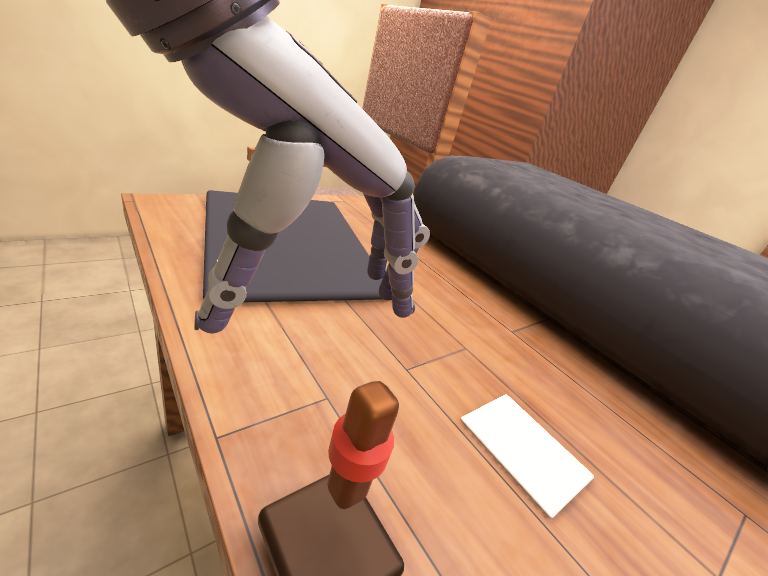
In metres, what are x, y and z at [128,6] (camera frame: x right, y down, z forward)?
(-0.087, -0.096, 0.125)

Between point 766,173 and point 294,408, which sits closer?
point 294,408

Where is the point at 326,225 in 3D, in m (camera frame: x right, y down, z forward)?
(-0.135, -0.147, 0.859)

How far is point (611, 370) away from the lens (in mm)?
655

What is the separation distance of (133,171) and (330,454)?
2.19 m

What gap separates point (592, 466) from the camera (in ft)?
1.52

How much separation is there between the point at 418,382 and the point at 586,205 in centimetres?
51.4

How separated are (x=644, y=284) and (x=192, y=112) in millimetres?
2122

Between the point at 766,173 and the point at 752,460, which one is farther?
the point at 766,173

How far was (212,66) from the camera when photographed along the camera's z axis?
0.14 metres

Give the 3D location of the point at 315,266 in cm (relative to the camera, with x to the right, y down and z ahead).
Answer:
(-12.8, -4.0, 68.8)

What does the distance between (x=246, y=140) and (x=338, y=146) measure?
2.23 meters

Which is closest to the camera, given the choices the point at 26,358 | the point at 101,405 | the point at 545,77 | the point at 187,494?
the point at 187,494

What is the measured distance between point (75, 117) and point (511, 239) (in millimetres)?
2000

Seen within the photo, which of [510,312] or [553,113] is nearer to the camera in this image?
[510,312]

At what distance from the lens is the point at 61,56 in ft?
5.01

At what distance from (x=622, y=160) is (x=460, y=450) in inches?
104.89

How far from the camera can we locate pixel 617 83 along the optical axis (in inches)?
74.67

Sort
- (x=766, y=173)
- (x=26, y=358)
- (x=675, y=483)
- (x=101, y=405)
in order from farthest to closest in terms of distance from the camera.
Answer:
(x=766, y=173) > (x=26, y=358) > (x=101, y=405) > (x=675, y=483)

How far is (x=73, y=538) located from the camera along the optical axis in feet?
2.88

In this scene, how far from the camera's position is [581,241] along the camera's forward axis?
650 mm

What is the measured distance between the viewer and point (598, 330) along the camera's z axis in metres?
0.63

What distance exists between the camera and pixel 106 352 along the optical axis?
4.421ft
